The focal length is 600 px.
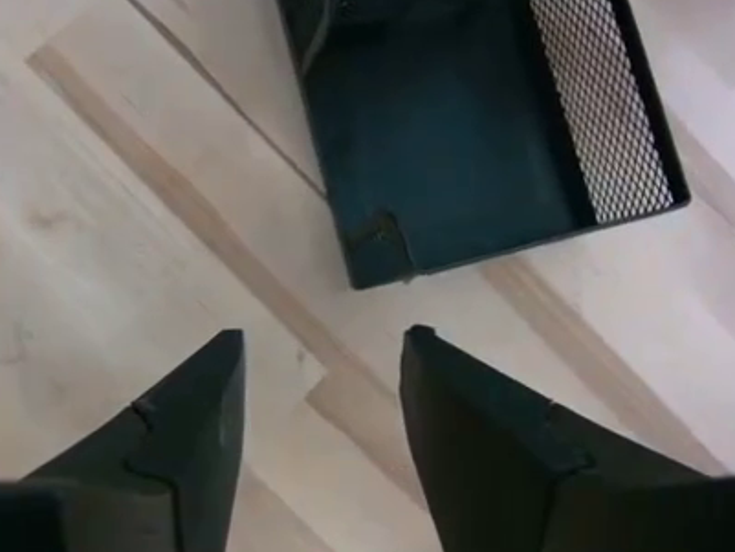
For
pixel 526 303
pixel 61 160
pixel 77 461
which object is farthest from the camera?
pixel 526 303

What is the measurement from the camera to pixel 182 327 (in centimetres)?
20.9

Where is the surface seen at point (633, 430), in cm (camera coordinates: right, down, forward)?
(10.7, 6.3, 26.3)

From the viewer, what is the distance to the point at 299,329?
0.22 m

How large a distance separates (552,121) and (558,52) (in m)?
0.03

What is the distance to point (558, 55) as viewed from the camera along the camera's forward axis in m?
0.26

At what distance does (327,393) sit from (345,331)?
0.080 feet

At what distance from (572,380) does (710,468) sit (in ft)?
0.24

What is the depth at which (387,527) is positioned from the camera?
225 millimetres

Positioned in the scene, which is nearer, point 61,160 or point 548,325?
point 61,160

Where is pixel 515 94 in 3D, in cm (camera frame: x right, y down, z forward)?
(6.0, -7.5, 25.5)

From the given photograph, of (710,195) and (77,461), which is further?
(710,195)

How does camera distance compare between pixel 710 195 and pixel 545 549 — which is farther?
pixel 710 195

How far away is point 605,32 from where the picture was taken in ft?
0.75

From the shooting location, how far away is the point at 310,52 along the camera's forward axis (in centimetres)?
21.5

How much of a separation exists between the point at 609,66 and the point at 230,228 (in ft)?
0.50

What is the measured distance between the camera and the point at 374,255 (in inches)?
8.85

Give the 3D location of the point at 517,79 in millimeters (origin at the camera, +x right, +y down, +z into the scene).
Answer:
(61, -82, 256)

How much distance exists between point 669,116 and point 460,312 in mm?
138

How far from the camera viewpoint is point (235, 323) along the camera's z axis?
8.47 inches

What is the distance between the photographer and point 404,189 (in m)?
0.23

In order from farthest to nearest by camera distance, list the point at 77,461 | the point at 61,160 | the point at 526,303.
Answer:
the point at 526,303, the point at 61,160, the point at 77,461
